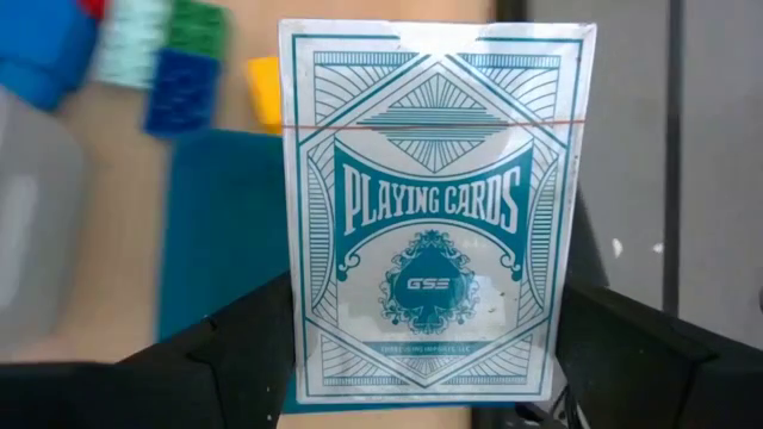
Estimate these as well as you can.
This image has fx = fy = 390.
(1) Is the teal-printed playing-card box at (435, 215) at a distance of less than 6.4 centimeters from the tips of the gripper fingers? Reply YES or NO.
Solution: YES
